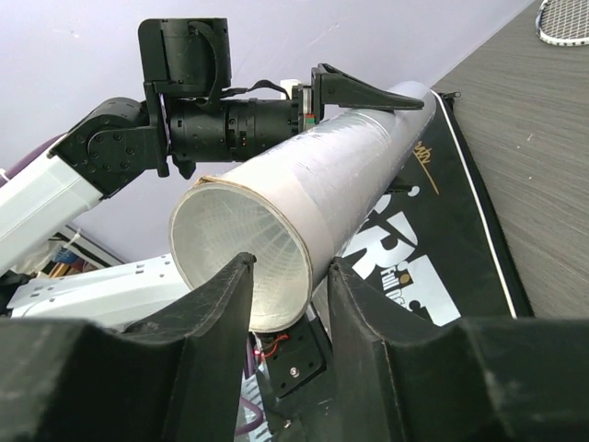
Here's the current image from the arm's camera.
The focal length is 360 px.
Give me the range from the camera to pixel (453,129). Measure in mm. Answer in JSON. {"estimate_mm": 475}
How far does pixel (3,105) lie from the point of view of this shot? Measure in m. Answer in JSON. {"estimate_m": 0.532}
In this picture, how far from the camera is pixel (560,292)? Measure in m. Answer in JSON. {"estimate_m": 0.301}
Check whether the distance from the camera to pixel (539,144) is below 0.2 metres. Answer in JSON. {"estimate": false}
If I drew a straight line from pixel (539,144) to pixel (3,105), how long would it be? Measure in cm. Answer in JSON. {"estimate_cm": 73.2}
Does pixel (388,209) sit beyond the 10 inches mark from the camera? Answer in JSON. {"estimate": true}
